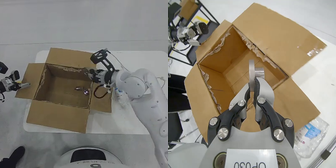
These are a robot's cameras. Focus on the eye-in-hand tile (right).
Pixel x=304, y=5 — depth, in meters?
0.994 meters
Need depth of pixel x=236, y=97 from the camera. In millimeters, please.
97 millimeters
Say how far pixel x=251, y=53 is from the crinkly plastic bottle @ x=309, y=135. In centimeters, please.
43.1 centimeters
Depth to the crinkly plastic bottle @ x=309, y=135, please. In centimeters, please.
23.3 centimeters
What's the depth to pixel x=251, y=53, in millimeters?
418 millimeters
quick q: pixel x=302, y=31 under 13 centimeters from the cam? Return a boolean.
False
